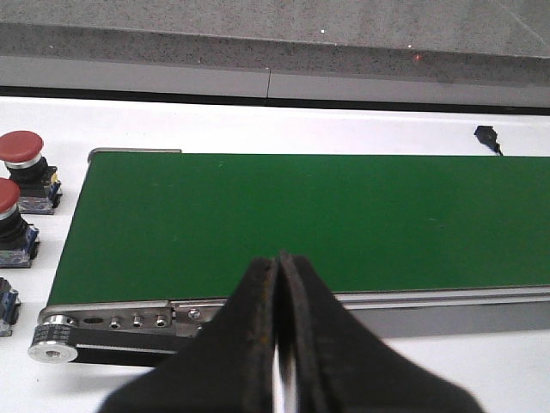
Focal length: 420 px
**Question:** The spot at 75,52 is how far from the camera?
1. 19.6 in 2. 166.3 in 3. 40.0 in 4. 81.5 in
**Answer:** 1

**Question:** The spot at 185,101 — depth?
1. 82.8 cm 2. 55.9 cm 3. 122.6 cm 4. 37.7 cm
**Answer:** 2

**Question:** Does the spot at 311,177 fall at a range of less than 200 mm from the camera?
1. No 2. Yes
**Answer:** 1

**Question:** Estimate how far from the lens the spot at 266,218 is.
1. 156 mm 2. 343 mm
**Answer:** 2

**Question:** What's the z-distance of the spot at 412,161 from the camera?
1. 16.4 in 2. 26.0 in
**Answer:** 1

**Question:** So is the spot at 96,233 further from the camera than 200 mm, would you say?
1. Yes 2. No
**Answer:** 1

